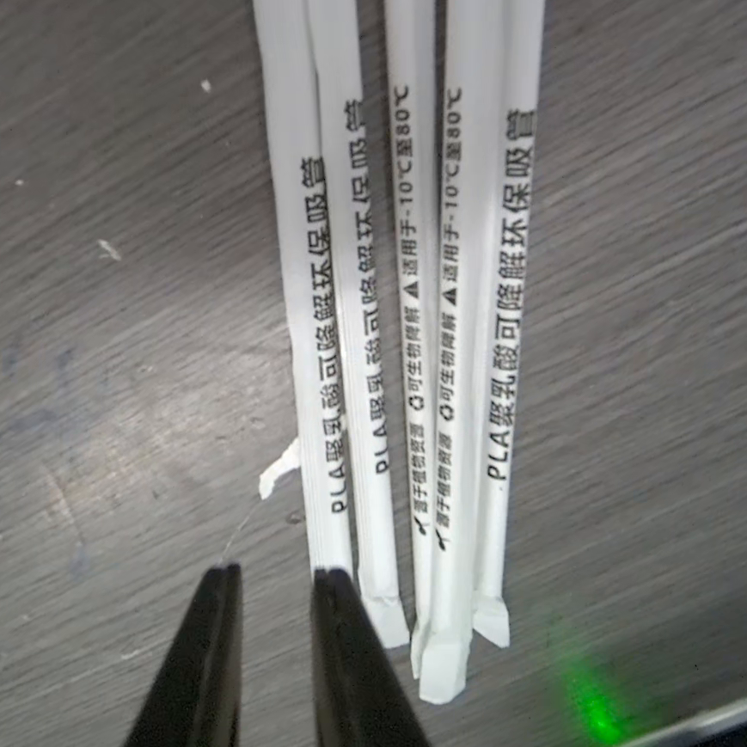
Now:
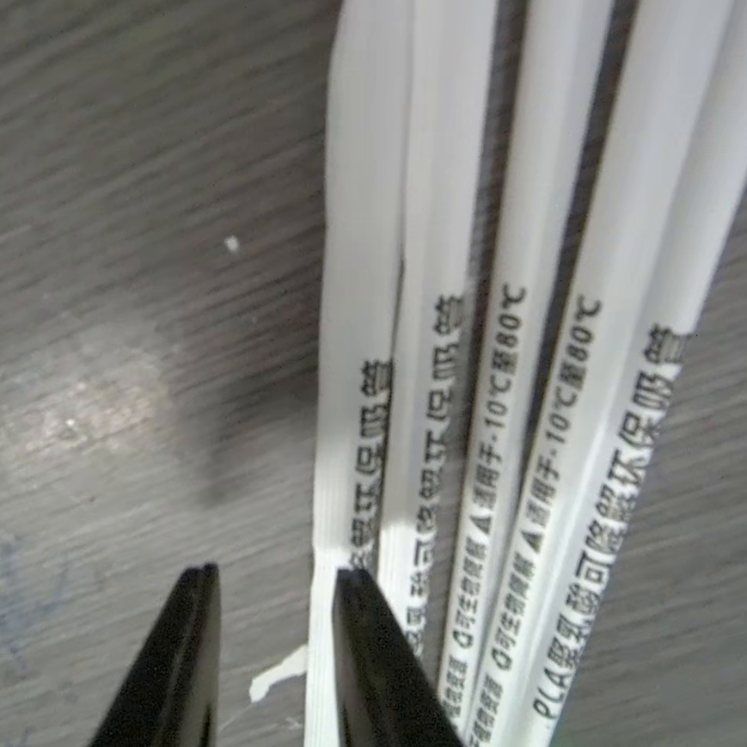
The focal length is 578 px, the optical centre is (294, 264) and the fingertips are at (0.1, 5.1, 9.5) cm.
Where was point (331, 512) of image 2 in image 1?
[297, 296]
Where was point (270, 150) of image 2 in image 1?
[224, 12]
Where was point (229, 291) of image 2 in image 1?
[208, 123]
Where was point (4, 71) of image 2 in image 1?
out of view
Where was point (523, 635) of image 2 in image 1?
[459, 388]
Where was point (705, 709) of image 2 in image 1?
[639, 481]
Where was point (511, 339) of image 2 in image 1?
[406, 128]
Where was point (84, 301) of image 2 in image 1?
[107, 141]
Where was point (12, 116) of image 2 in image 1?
[53, 6]
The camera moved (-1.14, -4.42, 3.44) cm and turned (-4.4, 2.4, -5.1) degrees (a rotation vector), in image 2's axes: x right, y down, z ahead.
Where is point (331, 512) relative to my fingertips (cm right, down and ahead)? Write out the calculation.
Match in image 1: (297, 296)
Lens distortion: small
Corrected for the turn = (297, 296) rotated by (4.4, -2.4, 5.1) degrees = (272, 251)
Shift in y = 251 - 512 = -261 px
Pixels from centre = 251 - 264 = -13 px
Depth = (focal length * move down - pixels from centre * move ahead) / shift = (578 * (-4.42) - (-13) * 3.44) / (-261) = (-2554.76 - (-44.72)) / (-261) = -2510.04 / (-261) = 9.6 cm
Right of the camera: about 0.6 cm
Down from the camera: about 3.9 cm
From the fingertips = (right, down, depth) - fingertips = (0.6, 3.9, 9.6) - (0.1, 5.1, 9.5) = (0.5, -1.2, 0.1) cm
Would closing now pinch that exact spot? maybe
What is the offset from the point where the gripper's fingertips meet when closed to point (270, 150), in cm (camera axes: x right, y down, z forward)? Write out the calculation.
Match in image 1: (224, 12)
Lens distortion: small, but non-square pixels can throw off triangulation
Depth by eye: about 8.1 cm
Right of the camera = (x - centre x) * depth / focal length = (270 - 294) * 8.1 / 578 = -0.3 cm
Down from the camera = (y - centre y) * depth / focal length = (150 - 264) * 8.1 / 578 = -1.6 cm
From the fingertips = (right, down, depth) - fingertips = (-0.3, -1.6, 8.1) - (0.1, 5.1, 9.5) = (-0.4, -6.7, -1.4) cm
Would closing now pinch that exact spot? no
